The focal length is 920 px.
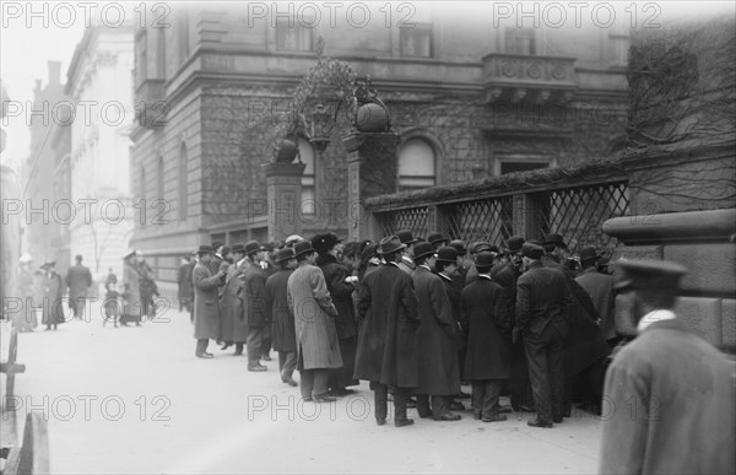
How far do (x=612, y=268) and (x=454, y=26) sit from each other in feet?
69.2

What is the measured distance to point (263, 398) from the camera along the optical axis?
11.5 meters

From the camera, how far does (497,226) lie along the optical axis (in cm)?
1260

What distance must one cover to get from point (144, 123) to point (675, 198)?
95.5ft

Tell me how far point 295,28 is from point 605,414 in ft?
84.6

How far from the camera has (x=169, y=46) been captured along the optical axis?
109 ft

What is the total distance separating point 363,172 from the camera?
16359 mm

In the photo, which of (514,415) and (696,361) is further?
(514,415)

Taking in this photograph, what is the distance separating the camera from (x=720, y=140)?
6.88 meters

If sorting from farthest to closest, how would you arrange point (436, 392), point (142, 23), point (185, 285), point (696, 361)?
point (142, 23) > point (185, 285) > point (436, 392) > point (696, 361)

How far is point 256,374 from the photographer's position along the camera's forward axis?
1383 centimetres

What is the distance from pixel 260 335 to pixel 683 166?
335 inches

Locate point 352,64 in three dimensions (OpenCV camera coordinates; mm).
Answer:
(-475, -5362, 28516)

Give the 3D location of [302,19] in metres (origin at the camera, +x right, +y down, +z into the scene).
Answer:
(-2.04, -6.77, 28.53)

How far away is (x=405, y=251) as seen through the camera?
1099 cm

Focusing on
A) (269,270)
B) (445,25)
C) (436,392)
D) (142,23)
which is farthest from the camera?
(142,23)

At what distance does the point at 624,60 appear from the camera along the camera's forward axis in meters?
31.1

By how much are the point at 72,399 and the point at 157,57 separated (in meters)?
25.6

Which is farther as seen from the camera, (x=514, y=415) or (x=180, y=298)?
(x=180, y=298)

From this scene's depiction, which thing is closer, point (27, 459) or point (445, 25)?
point (27, 459)

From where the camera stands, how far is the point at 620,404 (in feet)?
12.2

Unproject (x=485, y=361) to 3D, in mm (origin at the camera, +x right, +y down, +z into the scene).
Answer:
(1247, 1319, 9789)

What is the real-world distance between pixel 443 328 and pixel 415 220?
548 centimetres
